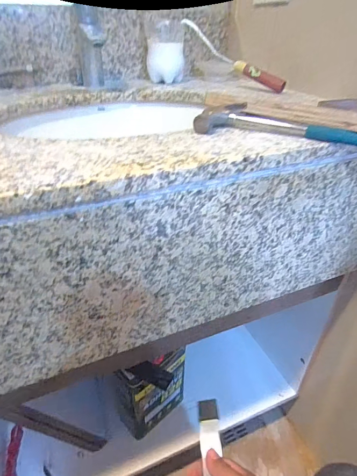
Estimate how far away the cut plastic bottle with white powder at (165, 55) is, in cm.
76.4
